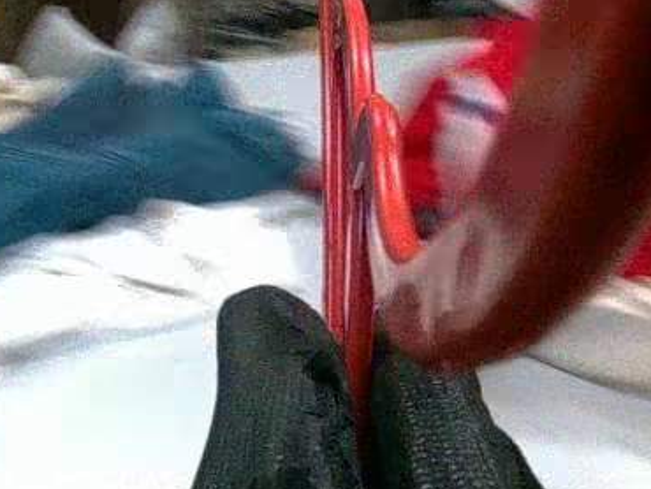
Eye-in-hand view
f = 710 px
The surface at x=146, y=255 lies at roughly 38.3 centimetres from the camera.
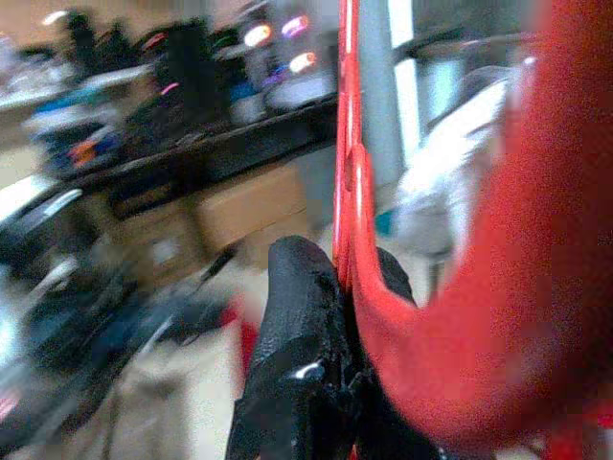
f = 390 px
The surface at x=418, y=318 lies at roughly 6.1 centimetres from the camera.
